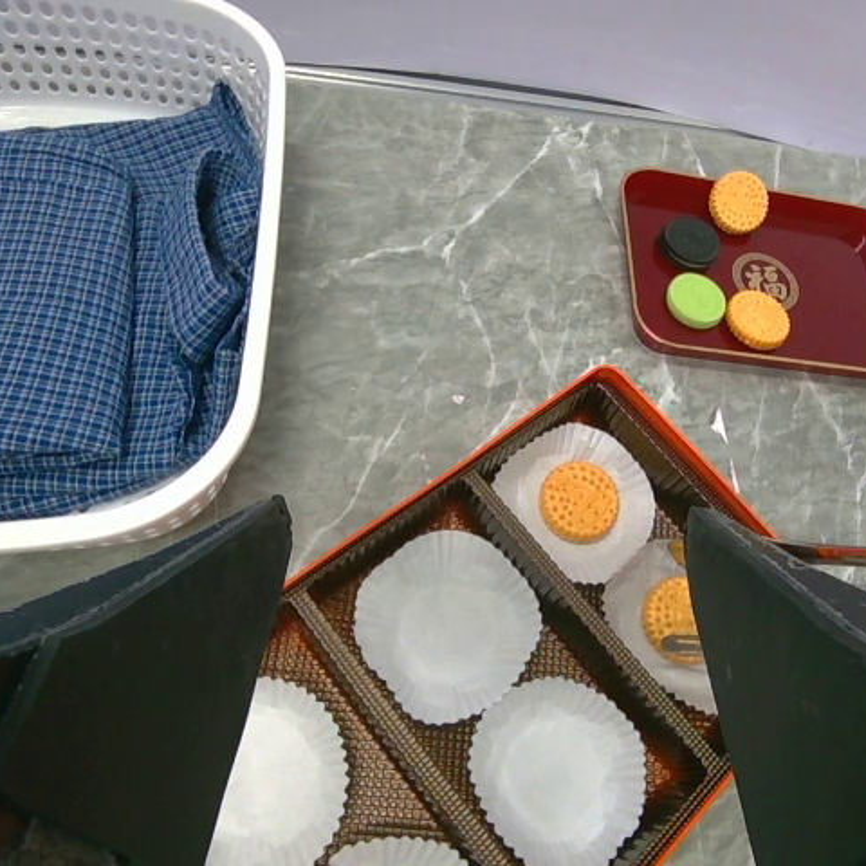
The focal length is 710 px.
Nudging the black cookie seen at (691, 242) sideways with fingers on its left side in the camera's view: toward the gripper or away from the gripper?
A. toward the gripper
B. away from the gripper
B
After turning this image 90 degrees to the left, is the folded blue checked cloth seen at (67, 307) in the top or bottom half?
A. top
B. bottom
B
